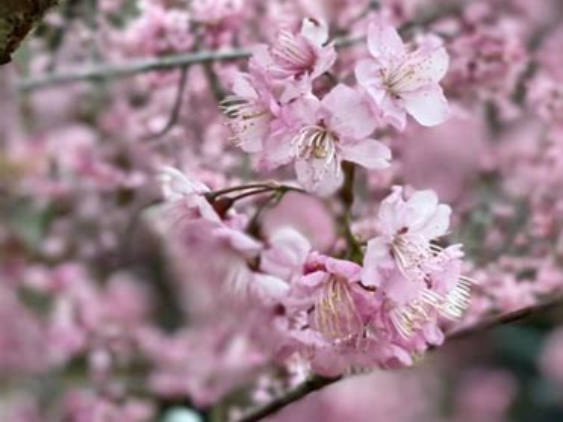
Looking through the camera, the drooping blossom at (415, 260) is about 49.4 cm away.
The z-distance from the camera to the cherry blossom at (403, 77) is 50.1 cm.
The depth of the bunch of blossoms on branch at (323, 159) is 49.4 cm.
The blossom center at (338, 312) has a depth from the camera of 50.5 cm.
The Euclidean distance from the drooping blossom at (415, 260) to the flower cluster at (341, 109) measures 4.5 cm.
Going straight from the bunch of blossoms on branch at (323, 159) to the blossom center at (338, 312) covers 4.4 cm.
